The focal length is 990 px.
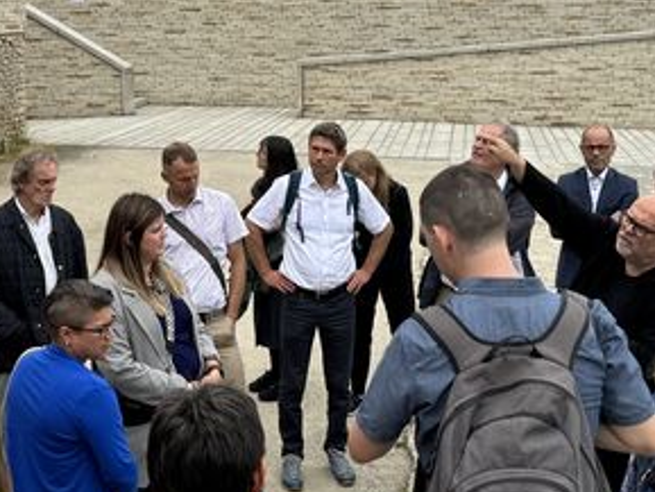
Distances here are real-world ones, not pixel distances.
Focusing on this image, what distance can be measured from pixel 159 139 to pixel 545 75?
7779 millimetres

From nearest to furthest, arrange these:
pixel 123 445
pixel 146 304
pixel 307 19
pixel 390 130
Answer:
pixel 123 445, pixel 146 304, pixel 390 130, pixel 307 19

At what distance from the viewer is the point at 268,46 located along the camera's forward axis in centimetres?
2320

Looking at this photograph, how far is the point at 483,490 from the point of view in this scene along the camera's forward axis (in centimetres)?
223

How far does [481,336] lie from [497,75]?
1812 cm

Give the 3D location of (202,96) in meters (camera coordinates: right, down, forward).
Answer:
(-3.00, -3.60, 23.43)

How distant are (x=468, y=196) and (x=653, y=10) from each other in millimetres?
21660

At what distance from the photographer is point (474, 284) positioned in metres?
2.48

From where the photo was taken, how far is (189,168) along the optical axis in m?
5.10

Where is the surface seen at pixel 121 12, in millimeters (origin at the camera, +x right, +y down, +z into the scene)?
(-4958, -5612, 23129)

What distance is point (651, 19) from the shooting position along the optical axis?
22400mm

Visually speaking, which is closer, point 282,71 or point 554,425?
point 554,425

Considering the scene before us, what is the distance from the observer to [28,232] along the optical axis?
4.87 m

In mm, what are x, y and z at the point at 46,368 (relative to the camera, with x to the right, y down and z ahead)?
(-870, 375, 3052)

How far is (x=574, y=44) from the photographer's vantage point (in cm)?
1976

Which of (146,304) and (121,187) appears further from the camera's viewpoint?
(121,187)

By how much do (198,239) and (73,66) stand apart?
55.4 feet

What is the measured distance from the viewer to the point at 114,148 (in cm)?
1660

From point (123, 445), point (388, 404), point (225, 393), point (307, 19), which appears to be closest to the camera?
point (225, 393)

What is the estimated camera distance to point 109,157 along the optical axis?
15.7m

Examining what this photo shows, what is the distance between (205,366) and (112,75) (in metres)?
17.4

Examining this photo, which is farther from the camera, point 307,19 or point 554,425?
point 307,19

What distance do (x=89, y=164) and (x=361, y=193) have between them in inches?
409
